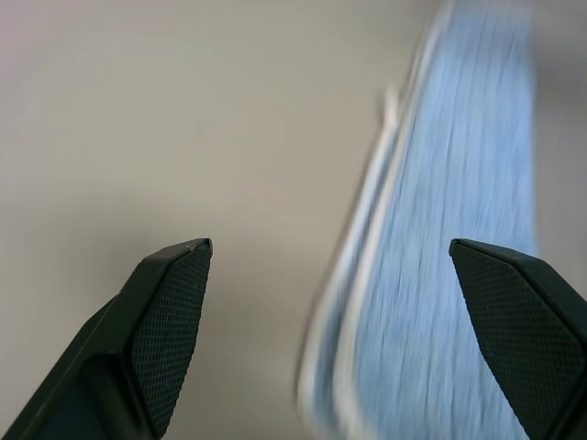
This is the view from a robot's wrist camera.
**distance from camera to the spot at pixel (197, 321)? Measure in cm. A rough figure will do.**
9 cm

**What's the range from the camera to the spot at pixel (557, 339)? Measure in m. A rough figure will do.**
0.06 m

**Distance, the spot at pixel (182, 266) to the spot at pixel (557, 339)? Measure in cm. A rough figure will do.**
7 cm

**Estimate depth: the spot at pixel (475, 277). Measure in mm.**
92 mm

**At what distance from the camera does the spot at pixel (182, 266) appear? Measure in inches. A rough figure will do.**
3 in

